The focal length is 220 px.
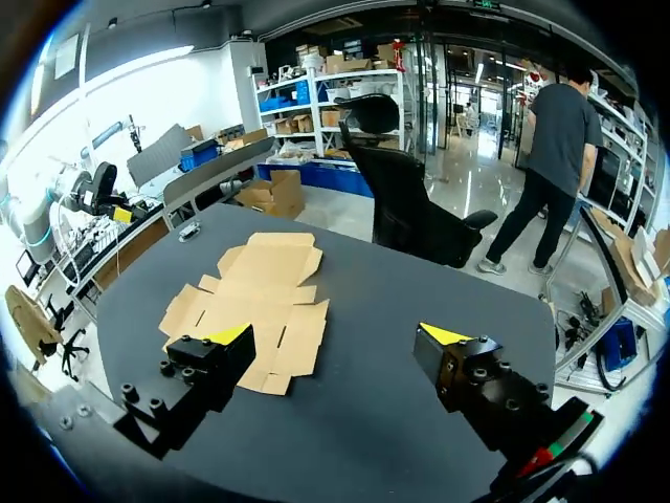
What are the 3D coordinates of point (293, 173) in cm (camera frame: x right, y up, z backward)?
(-42.1, 75.4, -200.6)

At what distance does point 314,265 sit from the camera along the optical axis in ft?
1.546

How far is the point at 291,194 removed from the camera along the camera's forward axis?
2.031 metres

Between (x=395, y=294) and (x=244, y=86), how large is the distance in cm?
385.3

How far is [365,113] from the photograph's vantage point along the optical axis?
23.45 inches

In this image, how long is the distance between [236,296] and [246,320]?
0.074 m

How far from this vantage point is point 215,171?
1.744 metres

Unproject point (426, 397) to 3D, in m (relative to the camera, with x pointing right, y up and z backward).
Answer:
(0.125, -0.204, -0.241)

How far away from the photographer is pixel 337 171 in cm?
236.4

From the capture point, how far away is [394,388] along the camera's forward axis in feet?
0.857

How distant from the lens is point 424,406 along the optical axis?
0.759 ft

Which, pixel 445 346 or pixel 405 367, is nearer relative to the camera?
pixel 445 346

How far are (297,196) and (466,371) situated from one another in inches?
86.75

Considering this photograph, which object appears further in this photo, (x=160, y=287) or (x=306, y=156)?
(x=306, y=156)

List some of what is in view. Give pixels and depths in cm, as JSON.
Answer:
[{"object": "stand", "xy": [190, 233], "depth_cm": 64.6}, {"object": "box", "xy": [252, 304], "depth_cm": 40.4}]

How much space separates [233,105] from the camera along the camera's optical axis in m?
2.750

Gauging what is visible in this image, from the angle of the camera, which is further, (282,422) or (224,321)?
(224,321)

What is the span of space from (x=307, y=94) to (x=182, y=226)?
2530 millimetres
